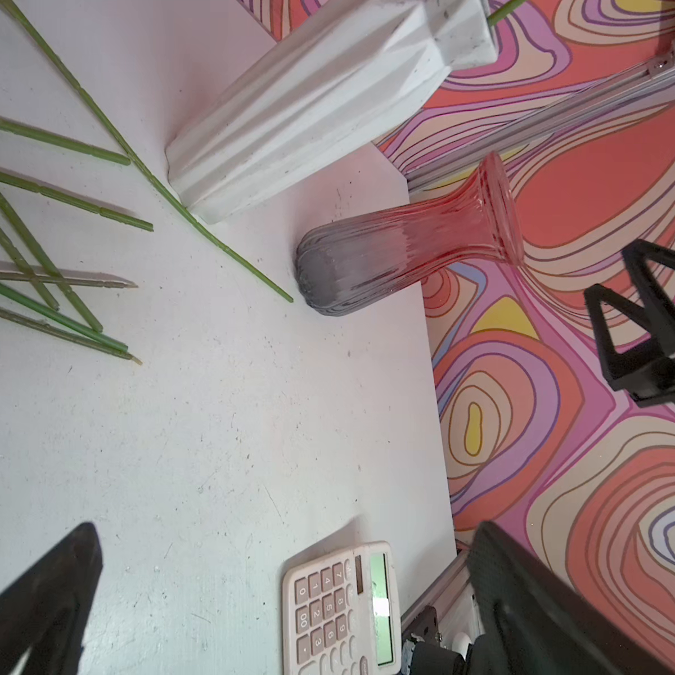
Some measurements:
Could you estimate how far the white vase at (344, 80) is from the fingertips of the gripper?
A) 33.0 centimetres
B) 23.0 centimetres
B
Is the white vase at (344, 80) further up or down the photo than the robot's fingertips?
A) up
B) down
A
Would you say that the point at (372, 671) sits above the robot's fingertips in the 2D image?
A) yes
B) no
B
